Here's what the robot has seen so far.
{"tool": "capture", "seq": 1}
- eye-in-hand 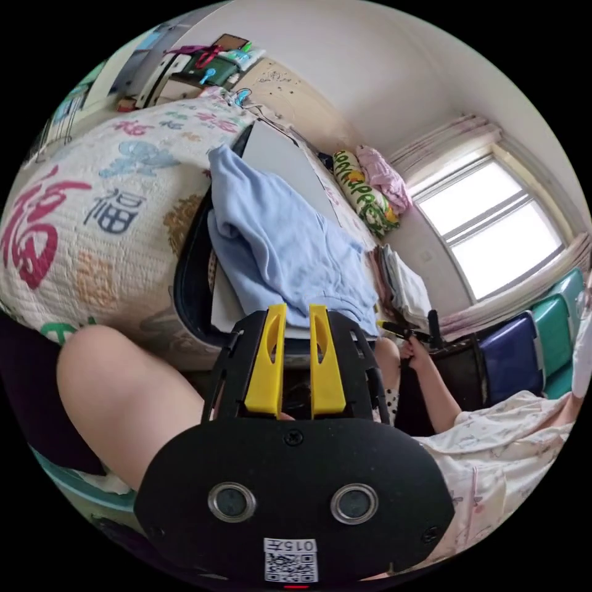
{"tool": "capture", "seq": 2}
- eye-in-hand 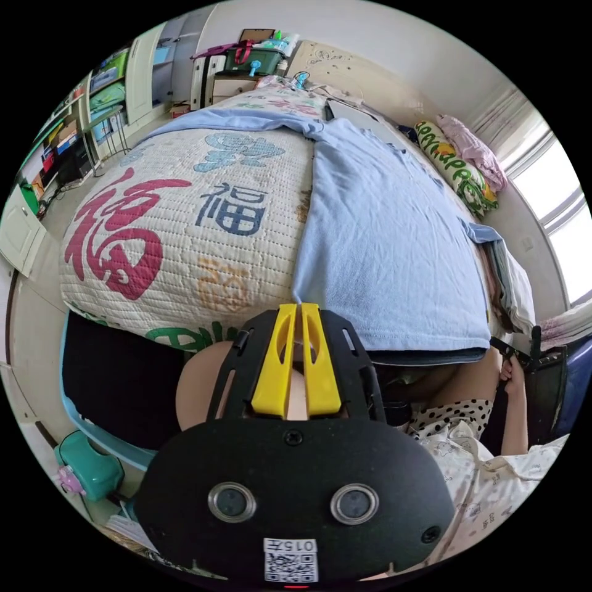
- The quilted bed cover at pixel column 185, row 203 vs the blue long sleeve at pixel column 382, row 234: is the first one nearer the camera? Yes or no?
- Yes.
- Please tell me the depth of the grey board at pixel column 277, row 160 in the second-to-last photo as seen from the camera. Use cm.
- 80.6 centimeters, roughly.
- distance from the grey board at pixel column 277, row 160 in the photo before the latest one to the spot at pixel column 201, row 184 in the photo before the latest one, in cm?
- Estimated: 65.5 centimeters.
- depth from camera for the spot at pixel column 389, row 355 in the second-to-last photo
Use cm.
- Estimated at 79.1 centimeters.
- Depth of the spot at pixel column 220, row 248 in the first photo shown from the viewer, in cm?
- Looks like 32.7 centimeters.
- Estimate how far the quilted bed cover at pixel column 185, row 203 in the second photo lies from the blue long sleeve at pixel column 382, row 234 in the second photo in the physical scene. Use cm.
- That's roughly 38.3 centimeters.
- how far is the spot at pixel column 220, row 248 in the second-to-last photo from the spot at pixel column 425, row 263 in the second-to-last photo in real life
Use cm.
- 252.7 centimeters or so.
